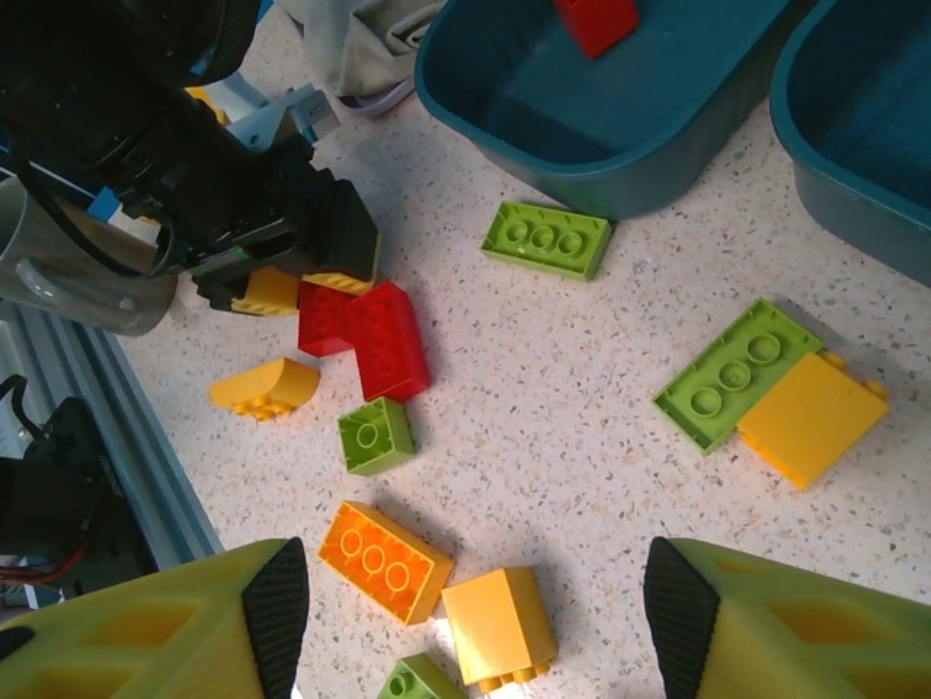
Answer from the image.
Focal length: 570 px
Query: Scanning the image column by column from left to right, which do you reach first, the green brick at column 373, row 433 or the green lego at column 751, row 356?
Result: the green brick
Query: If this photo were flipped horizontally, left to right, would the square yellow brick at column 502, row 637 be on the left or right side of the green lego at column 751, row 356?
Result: right
